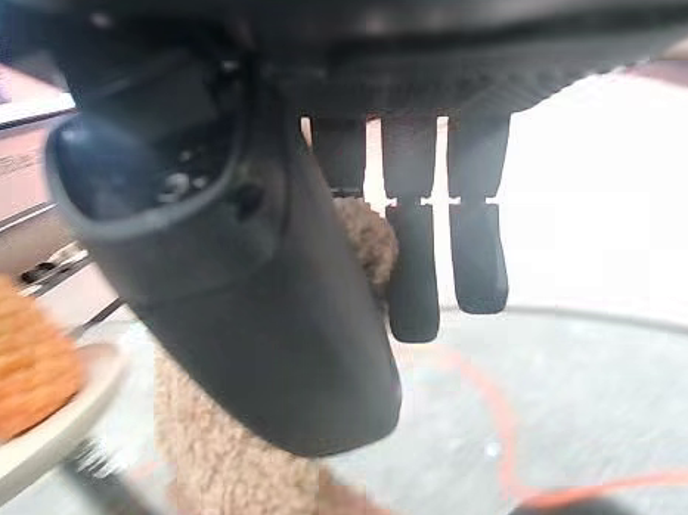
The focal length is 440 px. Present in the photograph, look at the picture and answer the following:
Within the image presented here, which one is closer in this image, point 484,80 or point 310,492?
point 484,80

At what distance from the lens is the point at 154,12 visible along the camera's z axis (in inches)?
1.92

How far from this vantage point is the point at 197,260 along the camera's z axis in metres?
0.05

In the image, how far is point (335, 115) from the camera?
0.246 feet

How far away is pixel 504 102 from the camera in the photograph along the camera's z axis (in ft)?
0.24

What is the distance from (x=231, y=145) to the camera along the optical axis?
0.05 metres

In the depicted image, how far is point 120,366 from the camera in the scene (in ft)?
1.14

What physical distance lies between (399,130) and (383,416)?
62 millimetres

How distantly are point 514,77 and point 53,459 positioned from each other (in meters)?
0.33

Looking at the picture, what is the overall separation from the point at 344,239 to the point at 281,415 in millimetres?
31

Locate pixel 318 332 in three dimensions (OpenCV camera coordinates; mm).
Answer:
(-4, 11, 65)

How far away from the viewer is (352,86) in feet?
0.20

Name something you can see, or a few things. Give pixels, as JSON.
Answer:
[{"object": "plate", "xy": [5, 465]}, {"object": "cloth", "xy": [263, 492]}]

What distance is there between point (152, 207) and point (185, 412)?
60 millimetres

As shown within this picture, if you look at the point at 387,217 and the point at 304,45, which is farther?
the point at 387,217

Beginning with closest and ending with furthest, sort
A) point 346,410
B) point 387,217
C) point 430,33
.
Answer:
point 430,33
point 346,410
point 387,217

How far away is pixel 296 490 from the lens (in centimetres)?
9.7

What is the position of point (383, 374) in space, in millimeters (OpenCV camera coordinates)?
(7, 21, 81)
